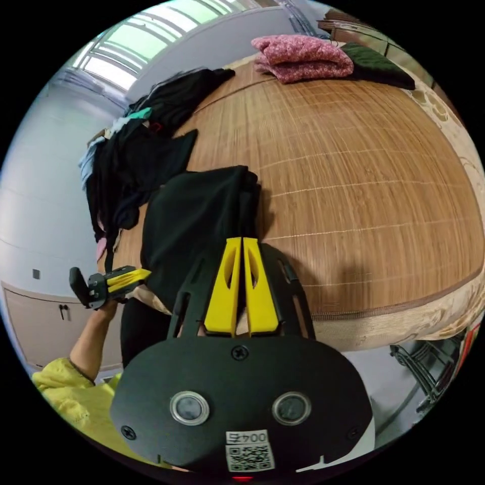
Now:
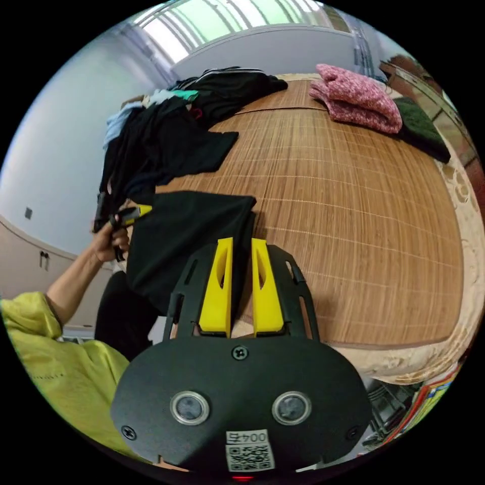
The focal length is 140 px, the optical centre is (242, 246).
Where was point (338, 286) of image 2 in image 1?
[339, 242]
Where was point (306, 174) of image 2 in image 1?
[268, 138]
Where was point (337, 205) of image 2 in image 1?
[309, 155]
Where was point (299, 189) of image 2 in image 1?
[265, 154]
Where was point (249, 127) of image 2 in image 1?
[206, 120]
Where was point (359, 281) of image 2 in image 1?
[364, 228]
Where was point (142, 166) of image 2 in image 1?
[122, 193]
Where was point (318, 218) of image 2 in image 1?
[292, 175]
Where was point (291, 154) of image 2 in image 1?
[249, 127]
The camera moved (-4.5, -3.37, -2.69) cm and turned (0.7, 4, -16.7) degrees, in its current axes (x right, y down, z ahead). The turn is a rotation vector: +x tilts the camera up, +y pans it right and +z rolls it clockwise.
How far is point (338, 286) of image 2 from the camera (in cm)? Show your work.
Match in image 1: (339, 242)
Lens distortion: too large to triangulate
Depth by eye ~ 18.6 cm
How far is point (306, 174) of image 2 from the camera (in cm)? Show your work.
Match in image 1: (268, 138)
Lens distortion: too large to triangulate
Depth by eye ~ 26.6 cm
